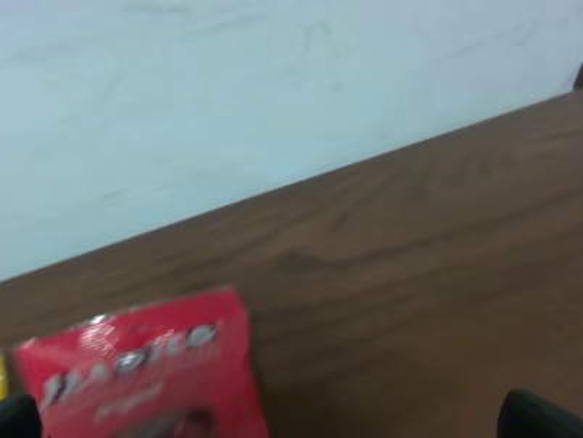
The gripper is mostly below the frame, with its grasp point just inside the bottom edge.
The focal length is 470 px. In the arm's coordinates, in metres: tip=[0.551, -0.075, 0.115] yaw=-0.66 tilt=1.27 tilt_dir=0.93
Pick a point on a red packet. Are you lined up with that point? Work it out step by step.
Red packet: pixel (139, 379)
Where the gripper would land, going straight down: below the image
Offset right in the image: about -0.065 m
Offset up in the image: about 0.077 m
Image right, in the arm's axes = (cos(yaw), sin(yaw)) = (cos(-0.66), sin(-0.66)) = (0.790, -0.613)
Image up, in the arm's axes = (-sin(yaw), cos(yaw)) = (0.613, 0.790)
Move = offset right * image right + offset up * image up = -0.065 * (0.790, -0.613) + 0.077 * (0.613, 0.790) = (-0.004, 0.101) m
Goal = tip + move = (0.551, -0.075) + (-0.004, 0.101) = (0.547, 0.026) m
Distance to move = sqrt((-0.004)^2 + 0.101^2) = 0.101 m
Lined up (within 0.02 m)? 0.101 >= 0.02, so no
